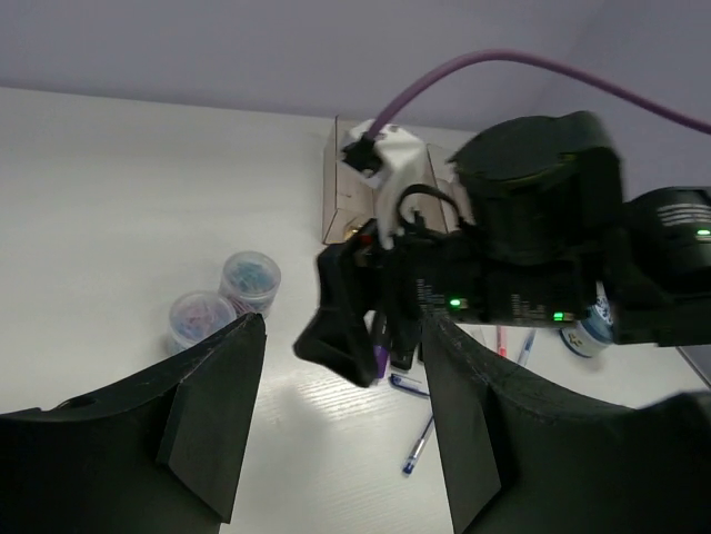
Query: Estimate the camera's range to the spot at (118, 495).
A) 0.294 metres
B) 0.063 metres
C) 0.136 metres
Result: B
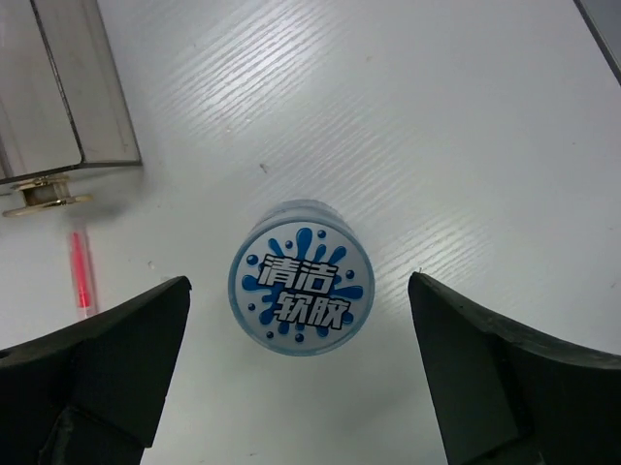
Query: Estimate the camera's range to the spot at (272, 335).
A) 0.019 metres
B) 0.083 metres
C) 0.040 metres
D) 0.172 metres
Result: D
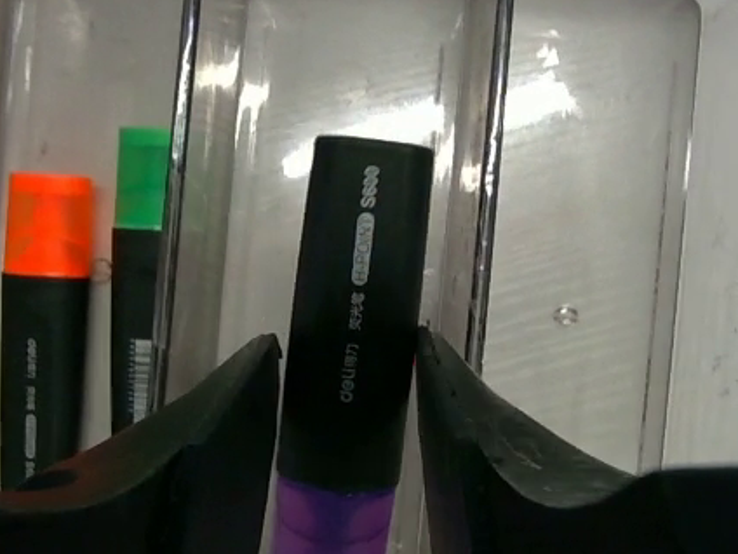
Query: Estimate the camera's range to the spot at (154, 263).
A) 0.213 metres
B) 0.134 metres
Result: A
